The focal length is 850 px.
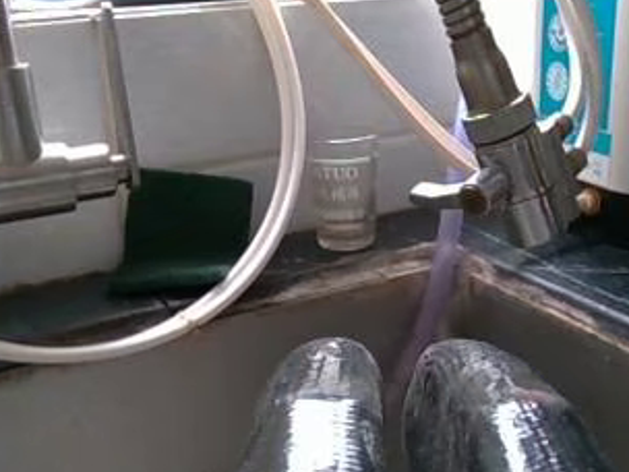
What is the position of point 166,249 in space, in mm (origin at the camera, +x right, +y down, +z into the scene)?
(-75, 7, 423)

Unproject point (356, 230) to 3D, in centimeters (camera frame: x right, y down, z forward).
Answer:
(2.3, -0.2, 44.3)

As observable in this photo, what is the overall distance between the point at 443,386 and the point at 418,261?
0.354 metres

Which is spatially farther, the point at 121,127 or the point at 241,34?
the point at 241,34

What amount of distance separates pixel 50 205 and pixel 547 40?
26.7 cm

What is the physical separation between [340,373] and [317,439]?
0.058 ft

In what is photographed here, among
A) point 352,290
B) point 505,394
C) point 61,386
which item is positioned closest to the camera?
point 505,394

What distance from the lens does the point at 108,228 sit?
419 mm

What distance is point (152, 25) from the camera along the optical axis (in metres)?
0.405

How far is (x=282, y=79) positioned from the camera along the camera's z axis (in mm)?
432

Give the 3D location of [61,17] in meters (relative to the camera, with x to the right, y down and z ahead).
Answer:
(-0.110, -0.095, 0.370)

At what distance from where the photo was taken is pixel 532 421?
7.1cm

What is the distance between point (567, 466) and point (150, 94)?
1.197 feet

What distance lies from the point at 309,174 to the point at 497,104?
17.6 cm

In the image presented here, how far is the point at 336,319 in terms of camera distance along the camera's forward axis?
42.7 cm

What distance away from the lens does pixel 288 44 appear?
0.431 m

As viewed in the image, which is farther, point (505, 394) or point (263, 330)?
point (263, 330)

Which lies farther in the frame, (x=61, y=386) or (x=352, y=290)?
(x=352, y=290)

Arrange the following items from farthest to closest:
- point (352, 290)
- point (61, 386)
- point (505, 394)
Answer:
point (352, 290) → point (61, 386) → point (505, 394)

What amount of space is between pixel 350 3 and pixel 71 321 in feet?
0.705

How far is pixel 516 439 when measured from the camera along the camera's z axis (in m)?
0.069

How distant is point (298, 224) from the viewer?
1.506 feet

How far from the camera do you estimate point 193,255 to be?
16.54 inches
